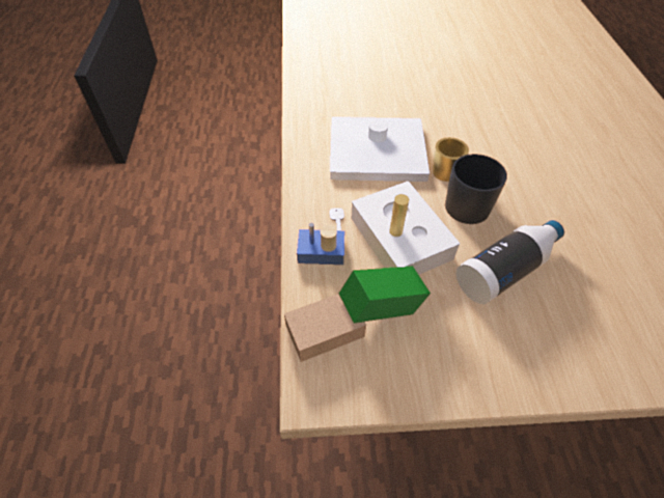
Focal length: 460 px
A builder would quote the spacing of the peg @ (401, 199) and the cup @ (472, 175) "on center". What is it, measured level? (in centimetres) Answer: 14.8
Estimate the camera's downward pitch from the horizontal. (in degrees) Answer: 52
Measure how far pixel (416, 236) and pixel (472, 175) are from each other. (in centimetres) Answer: 15.5
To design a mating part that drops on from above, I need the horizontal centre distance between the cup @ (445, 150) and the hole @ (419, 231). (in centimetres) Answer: 17.5
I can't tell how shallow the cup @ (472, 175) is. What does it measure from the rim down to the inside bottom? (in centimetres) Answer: 7.2
